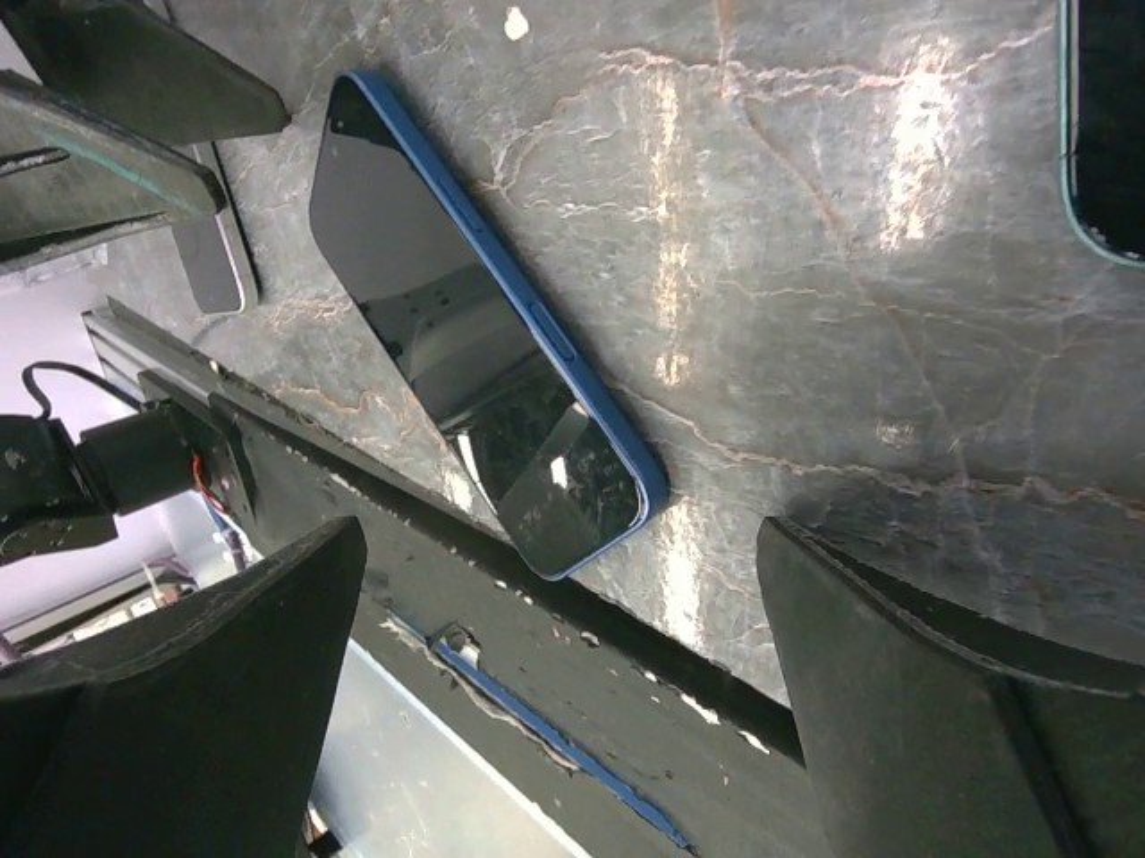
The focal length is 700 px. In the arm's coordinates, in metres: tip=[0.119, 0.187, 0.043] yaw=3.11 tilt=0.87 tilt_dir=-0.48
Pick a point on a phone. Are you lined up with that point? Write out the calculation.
Phone: at (569, 478)
Going straight down, the gripper lands at: (639, 481)
Gap right in the picture ~ -0.023 m
Gap up in the picture ~ -0.010 m
Picture right, in the arm's axes = (cos(yaw), sin(yaw)) = (cos(3.11), sin(3.11)) = (-1.000, 0.032)
Picture up, in the arm's axes = (-sin(yaw), cos(yaw)) = (-0.032, -1.000)
Move = gap right * picture right + gap up * picture up = -0.023 * (-1.000, 0.032) + (-0.010) * (-0.032, -1.000) = (0.023, 0.009) m
New position = tip + move = (0.119, 0.187) + (0.023, 0.009) = (0.142, 0.196) m
Distance to move = sqrt(0.023**2 + 0.009**2) = 0.025 m
Lined up (within 0.02 m)? 0.025 >= 0.02, so no
